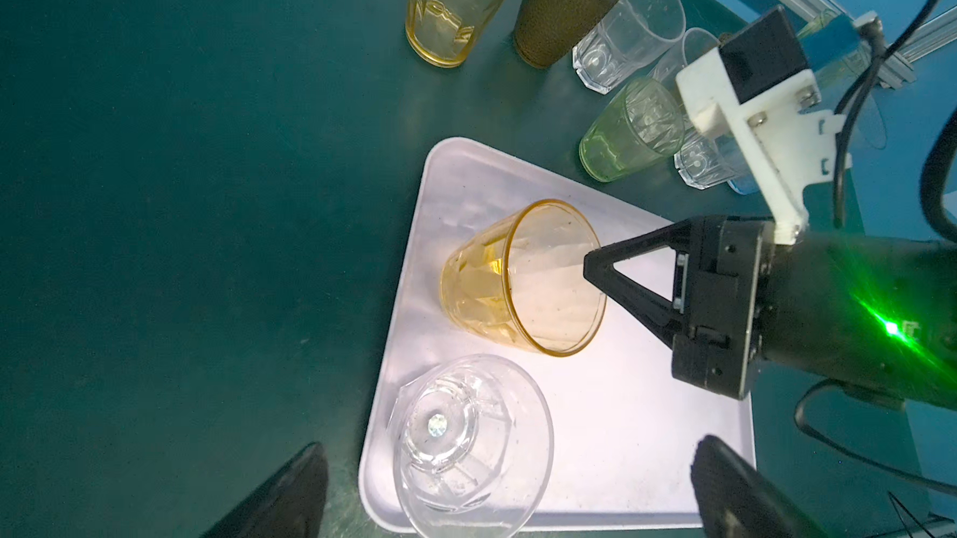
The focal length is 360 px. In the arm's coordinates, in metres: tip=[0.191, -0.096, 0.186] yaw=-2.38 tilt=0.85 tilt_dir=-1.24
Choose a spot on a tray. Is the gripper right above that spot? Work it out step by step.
Tray: pixel (633, 420)
Spot straight below the gripper: (394, 399)
Error right in the picture ≈ 0.209 m
Error up in the picture ≈ -0.025 m
Picture right, in the arm's axes = (cos(yaw), sin(yaw)) = (cos(-2.38), sin(-2.38)) = (-0.724, -0.690)
Picture up, in the arm's axes = (-sin(yaw), cos(yaw)) = (0.690, -0.724)
Move = error right × picture right + error up × picture up = 0.209 × (-0.724, -0.690) + (-0.025) × (0.690, -0.724) = (-0.169, -0.126) m
New position = tip + move = (0.191, -0.096) + (-0.169, -0.126) = (0.022, -0.222) m
Length of the move = √((-0.169)² + (-0.126)²) = 0.211 m
Lined up (within 0.02 m)? 0.211 ≥ 0.02, so no
